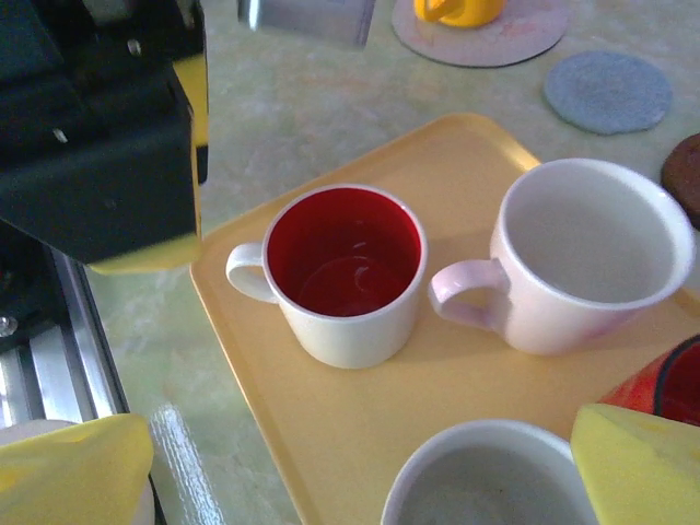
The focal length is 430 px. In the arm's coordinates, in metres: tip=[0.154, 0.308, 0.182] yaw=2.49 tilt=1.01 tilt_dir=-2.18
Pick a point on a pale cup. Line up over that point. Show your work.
Pale cup: pixel (481, 481)
Going straight down, the gripper lands at: (384, 493)
Error right in the image ≈ 0.050 m
Error up in the image ≈ 0.003 m
Image right, in the arm's axes = (cos(yaw), sin(yaw)) = (cos(2.49), sin(2.49)) = (-0.795, 0.606)
Image up, in the arm's axes = (-sin(yaw), cos(yaw)) = (-0.606, -0.795)
Move = error right × image right + error up × image up = 0.050 × (-0.795, 0.606) + 0.003 × (-0.606, -0.795) = (-0.042, 0.028) m
Goal = tip + move = (0.154, 0.308) + (-0.042, 0.028) = (0.112, 0.336) m
Length of the move = √((-0.042)² + 0.028²) = 0.050 m
Lined up to begin with (within 0.02 m)? 0.050 ≥ 0.02, so no
